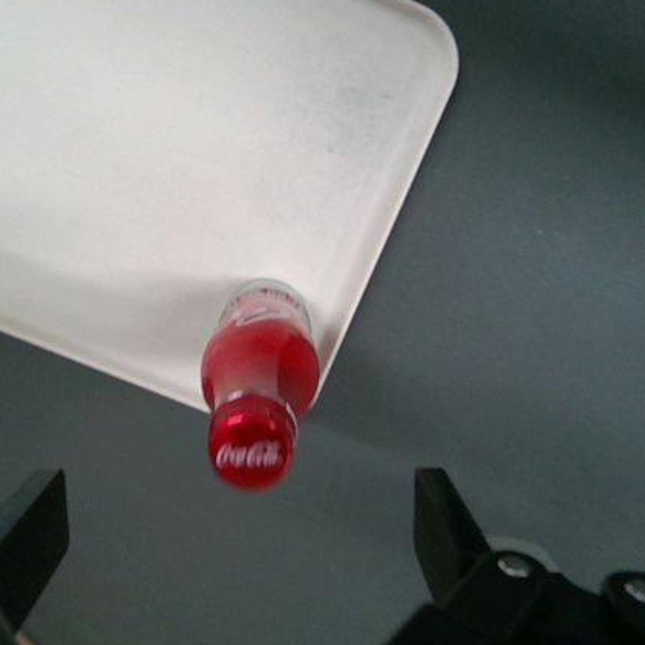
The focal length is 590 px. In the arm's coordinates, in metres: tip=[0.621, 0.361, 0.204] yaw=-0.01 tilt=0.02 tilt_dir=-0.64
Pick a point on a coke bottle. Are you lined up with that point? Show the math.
Coke bottle: pixel (255, 400)
Going straight down, the gripper lands at: (240, 414)
Error right in the picture ~ 0.005 m
Error up in the picture ~ 0.003 m
Picture right, in the arm's axes = (cos(yaw), sin(yaw)) = (cos(-0.01), sin(-0.01)) = (1.000, -0.010)
Picture up, in the arm's axes = (-sin(yaw), cos(yaw)) = (0.010, 1.000)
Move = error right * picture right + error up * picture up = 0.005 * (1.000, -0.010) + 0.003 * (0.010, 1.000) = (0.005, 0.003) m
New position = tip + move = (0.621, 0.361) + (0.005, 0.003) = (0.626, 0.364) m
Length of the move = sqrt(0.005**2 + 0.003**2) = 0.006 m
Lined up (within 0.02 m)? 0.006 < 0.02, so yes
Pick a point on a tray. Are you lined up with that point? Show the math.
Tray: pixel (3, 109)
Going straight down, the gripper lands at: (240, 414)
Error right in the picture ~ -0.140 m
Error up in the picture ~ 0.127 m
Picture right, in the arm's axes = (cos(yaw), sin(yaw)) = (cos(-0.01), sin(-0.01)) = (1.000, -0.010)
Picture up, in the arm's axes = (-sin(yaw), cos(yaw)) = (0.010, 1.000)
Move = error right * picture right + error up * picture up = -0.140 * (1.000, -0.010) + 0.127 * (0.010, 1.000) = (-0.139, 0.128) m
New position = tip + move = (0.621, 0.361) + (-0.139, 0.128) = (0.482, 0.489) m
Length of the move = sqrt((-0.139)**2 + 0.128**2) = 0.189 m
Lined up (within 0.02 m)? 0.189 >= 0.02, so no
